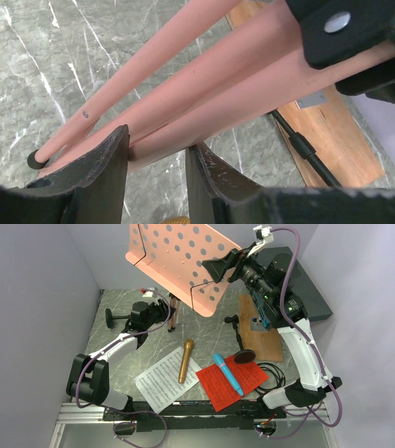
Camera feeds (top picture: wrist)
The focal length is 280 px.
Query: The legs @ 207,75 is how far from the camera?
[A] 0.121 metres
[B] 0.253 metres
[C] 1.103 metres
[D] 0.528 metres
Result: [A] 0.121 metres
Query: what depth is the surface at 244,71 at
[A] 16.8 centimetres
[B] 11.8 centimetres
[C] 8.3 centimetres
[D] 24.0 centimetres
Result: [B] 11.8 centimetres
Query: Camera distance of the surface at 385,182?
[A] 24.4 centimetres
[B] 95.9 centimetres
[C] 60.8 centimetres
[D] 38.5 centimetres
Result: [C] 60.8 centimetres
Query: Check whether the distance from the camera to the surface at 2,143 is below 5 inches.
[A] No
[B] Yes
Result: [A] No
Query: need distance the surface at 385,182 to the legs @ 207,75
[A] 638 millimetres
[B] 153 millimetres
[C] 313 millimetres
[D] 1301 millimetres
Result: [A] 638 millimetres
